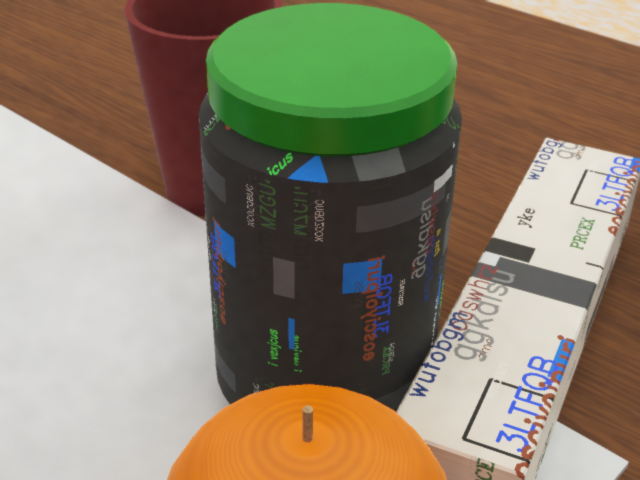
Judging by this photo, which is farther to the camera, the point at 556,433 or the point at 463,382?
the point at 556,433

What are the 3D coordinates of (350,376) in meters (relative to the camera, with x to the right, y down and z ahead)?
(0.010, 0.043, 0.310)

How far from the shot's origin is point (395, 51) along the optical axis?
0.286 meters

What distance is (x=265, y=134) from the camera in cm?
26.6

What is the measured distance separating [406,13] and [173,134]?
0.864ft

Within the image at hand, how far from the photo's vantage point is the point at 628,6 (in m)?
2.931

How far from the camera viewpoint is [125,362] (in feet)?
1.203

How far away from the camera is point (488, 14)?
0.634 m

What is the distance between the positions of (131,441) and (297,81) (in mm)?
142

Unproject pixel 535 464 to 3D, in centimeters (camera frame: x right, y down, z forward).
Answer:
(6.7, 7.0, 30.6)

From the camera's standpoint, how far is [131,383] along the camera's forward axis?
1.174 feet

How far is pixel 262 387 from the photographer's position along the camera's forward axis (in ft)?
1.051

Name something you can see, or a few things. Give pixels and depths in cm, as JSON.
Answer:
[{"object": "jar", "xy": [327, 197], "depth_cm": 26.9}]

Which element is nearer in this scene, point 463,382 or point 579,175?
point 463,382

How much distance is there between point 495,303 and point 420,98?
103 mm

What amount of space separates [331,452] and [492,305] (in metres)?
0.122

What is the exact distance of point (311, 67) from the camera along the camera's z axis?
0.277 meters

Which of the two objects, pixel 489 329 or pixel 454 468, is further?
pixel 489 329
